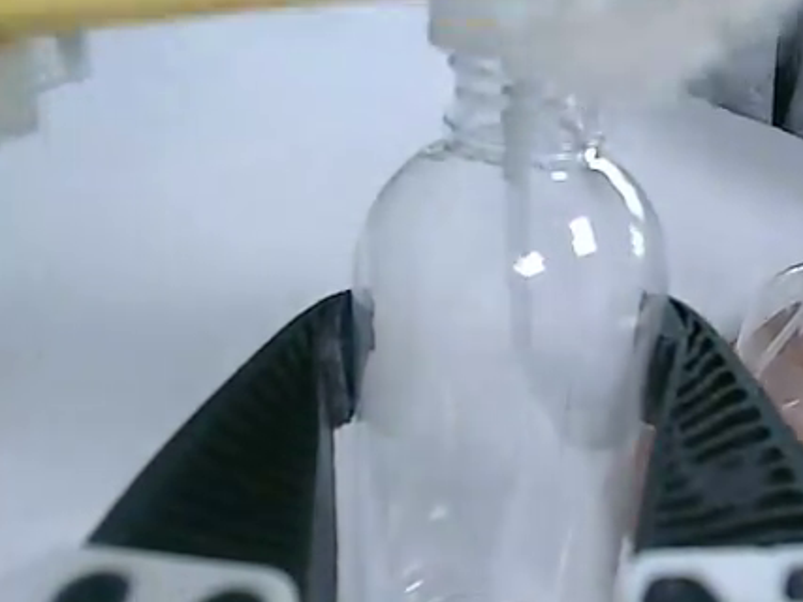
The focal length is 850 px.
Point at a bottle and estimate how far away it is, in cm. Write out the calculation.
Position in the image: (510, 285)
Edges: (363, 352), (649, 352)
Size in pixels = 649 − 363 = 286 px
Actual size ≈ 4.2 cm
Depth = focal length × actual size / size in pixels = 850 × 4.2 / 286 = 12.5 cm
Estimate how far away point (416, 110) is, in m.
0.522
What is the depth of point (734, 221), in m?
0.448
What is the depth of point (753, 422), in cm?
10.1
